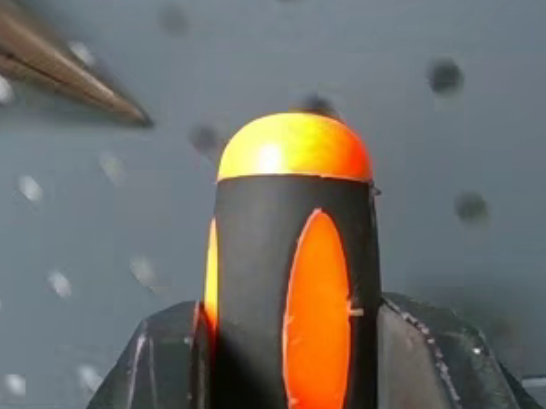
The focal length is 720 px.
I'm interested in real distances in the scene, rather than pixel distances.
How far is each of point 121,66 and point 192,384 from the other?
0.095 metres

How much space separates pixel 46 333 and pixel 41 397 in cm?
1.9

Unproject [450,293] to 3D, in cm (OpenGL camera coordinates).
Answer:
(3.6, -1.8, -14.7)

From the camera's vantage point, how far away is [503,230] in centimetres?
14.1

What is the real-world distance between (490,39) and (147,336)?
0.086m

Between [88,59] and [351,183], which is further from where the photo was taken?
[88,59]

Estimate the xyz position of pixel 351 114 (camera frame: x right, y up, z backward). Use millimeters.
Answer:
(15, 18, -144)

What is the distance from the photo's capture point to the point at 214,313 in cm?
9.8

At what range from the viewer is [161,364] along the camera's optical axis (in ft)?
0.263

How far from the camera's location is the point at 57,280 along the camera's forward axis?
0.561 ft

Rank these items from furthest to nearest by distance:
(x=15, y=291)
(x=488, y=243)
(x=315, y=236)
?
(x=15, y=291), (x=488, y=243), (x=315, y=236)

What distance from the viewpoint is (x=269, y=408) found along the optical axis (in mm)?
92

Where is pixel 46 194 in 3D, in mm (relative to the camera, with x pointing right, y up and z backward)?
(-53, 2, -166)

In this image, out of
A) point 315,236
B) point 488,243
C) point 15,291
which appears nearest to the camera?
point 315,236

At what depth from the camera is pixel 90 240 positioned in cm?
16.6

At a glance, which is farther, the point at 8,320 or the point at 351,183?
the point at 8,320

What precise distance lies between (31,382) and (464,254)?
4.41 inches

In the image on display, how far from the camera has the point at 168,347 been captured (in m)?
0.083

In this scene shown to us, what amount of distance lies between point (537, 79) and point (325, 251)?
0.062 m

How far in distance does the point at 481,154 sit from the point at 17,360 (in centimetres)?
12.3

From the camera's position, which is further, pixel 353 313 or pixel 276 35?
pixel 276 35

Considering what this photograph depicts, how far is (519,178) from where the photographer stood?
138 mm

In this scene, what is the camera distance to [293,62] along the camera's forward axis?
146 mm
